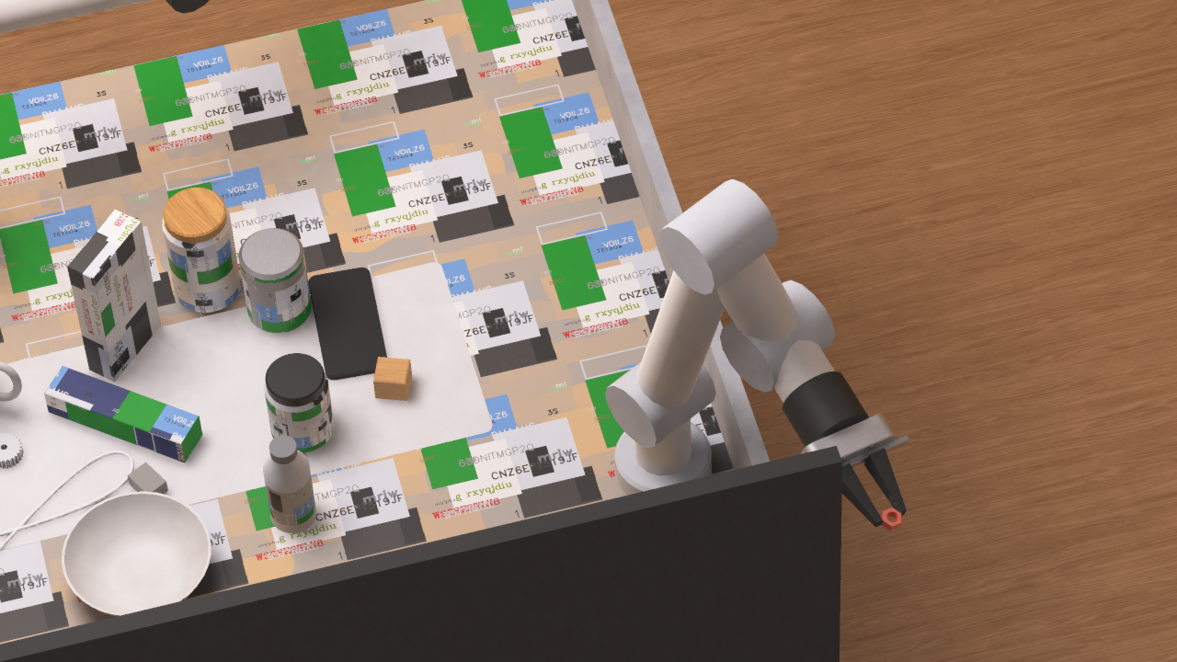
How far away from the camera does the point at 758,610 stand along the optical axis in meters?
4.601

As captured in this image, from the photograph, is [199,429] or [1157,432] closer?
[199,429]

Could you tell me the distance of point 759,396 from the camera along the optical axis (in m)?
5.922

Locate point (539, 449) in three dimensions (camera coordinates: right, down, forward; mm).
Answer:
(-55, 133, 5035)

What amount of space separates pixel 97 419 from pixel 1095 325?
154.1 centimetres

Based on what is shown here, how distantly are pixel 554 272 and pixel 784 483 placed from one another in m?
0.819

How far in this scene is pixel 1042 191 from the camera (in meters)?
6.111

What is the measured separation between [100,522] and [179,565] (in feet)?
0.331

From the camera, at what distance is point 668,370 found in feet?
15.644

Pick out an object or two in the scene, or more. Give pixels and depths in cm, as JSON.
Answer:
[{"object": "jar", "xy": [299, 401], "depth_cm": 496.3}, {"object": "phone", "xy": [347, 323], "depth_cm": 514.1}]

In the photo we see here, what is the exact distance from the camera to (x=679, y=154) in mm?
6174

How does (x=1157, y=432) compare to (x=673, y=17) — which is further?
(x=673, y=17)

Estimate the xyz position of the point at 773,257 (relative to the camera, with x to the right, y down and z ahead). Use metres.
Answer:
(0.251, -0.099, 6.060)

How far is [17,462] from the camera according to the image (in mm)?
5048

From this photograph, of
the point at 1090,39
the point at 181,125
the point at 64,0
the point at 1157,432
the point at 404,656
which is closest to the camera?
the point at 404,656

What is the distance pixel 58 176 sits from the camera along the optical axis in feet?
17.381

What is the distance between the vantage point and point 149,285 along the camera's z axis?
5.088 m

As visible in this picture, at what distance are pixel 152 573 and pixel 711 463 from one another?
0.633 metres
